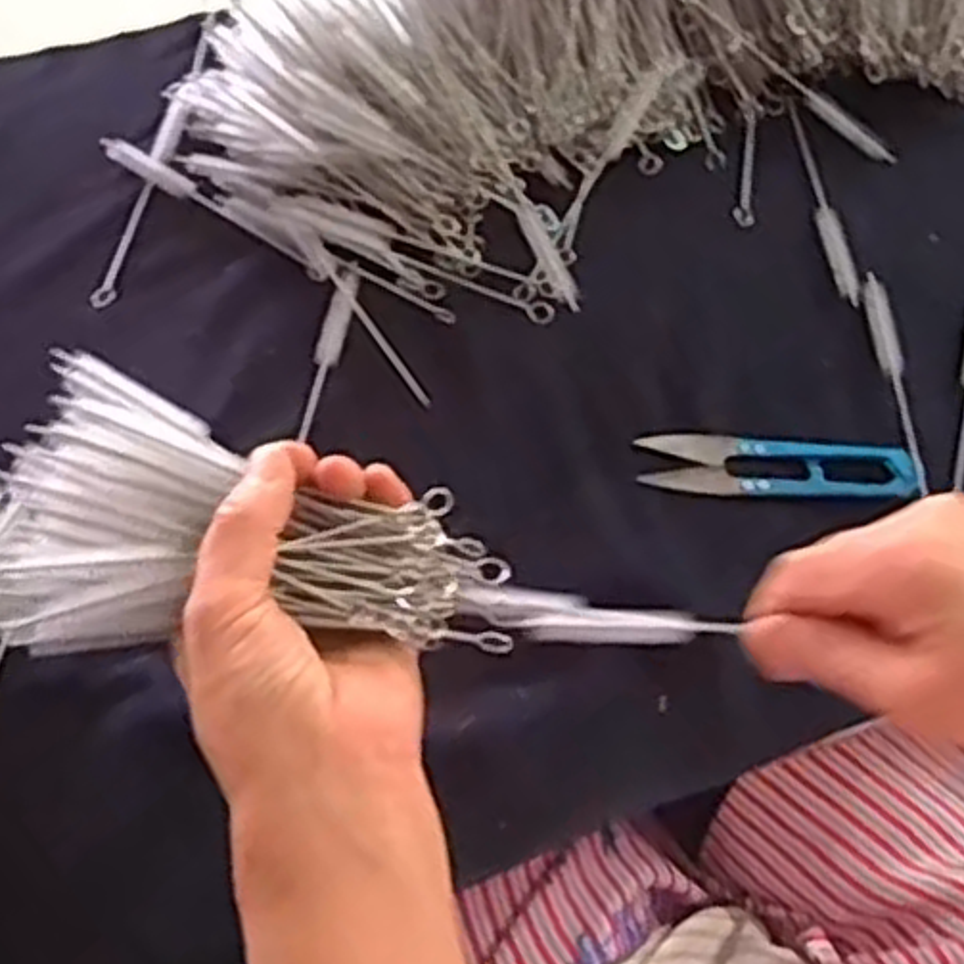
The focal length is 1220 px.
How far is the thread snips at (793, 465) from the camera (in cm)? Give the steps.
Endpoints: (635, 449), (915, 465)
Physical size ≈ 12.4 cm
Size in the image = sqrt((915 - 635)^2 + (465 - 449)^2) = 280 px
Depth = focal length * physical size / size in the image = 1220 * 12.4 / 280 = 54.0 cm
